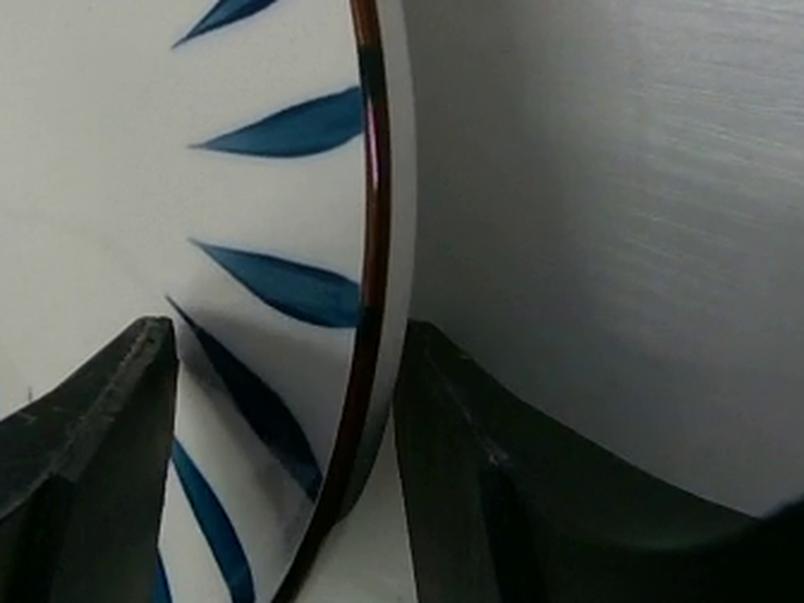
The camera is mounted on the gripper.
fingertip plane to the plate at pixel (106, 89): 5.2 centimetres
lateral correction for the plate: left
